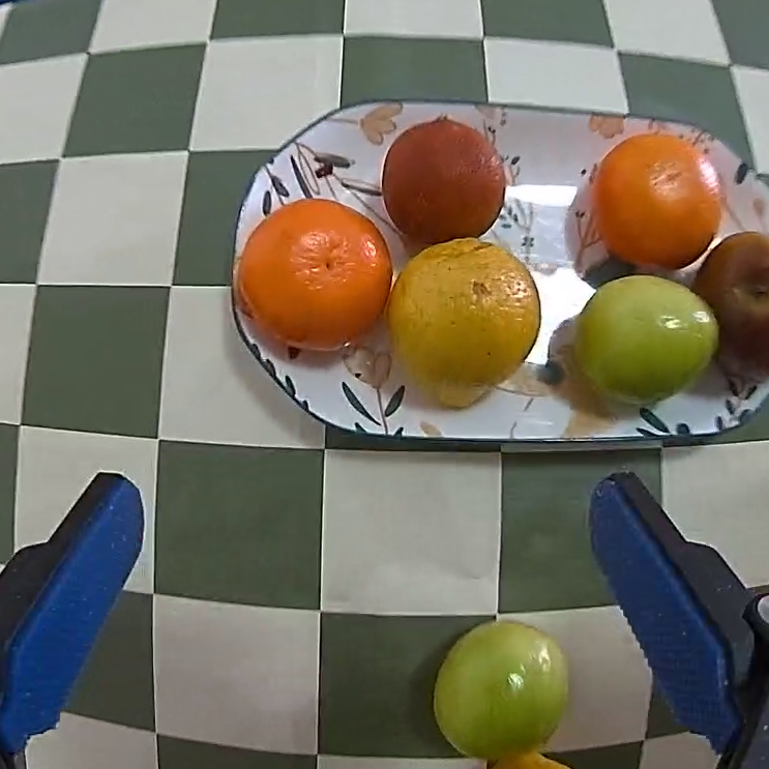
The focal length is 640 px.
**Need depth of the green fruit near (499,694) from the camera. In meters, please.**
I'd estimate 0.207 m.

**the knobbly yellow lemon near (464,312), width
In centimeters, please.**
Best guess: 6.0 cm.

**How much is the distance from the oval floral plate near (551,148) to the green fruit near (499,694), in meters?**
Estimated: 0.250 m.

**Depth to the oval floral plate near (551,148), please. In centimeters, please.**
That's 30.0 cm.

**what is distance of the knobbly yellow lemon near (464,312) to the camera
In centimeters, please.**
About 23.0 cm.

